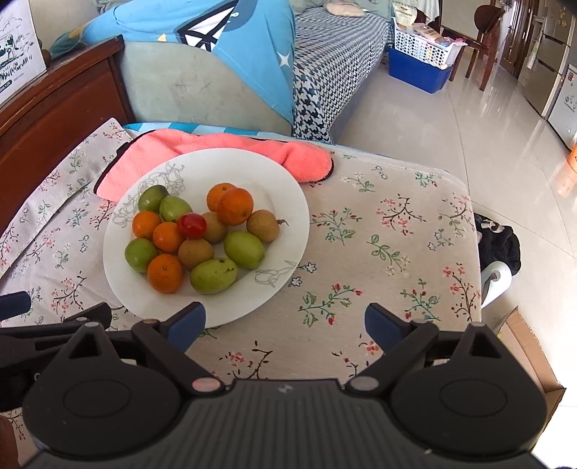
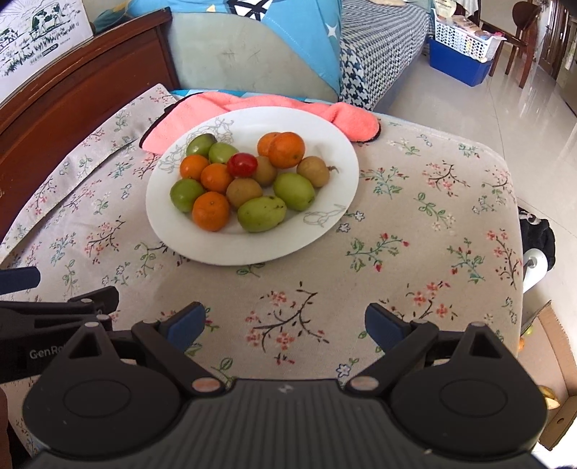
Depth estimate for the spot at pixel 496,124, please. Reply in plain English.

I'd estimate 874 mm.

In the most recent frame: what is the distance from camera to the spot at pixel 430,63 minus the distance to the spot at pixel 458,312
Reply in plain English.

Close to 1036 mm.

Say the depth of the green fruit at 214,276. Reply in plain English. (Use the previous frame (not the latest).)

194 mm from the camera.

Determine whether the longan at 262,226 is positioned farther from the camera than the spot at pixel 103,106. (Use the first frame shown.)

No

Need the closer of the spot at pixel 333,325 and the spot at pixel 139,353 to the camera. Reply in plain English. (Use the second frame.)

That's the spot at pixel 139,353.

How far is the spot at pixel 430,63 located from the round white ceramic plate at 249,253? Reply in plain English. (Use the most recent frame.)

About 1772 mm.

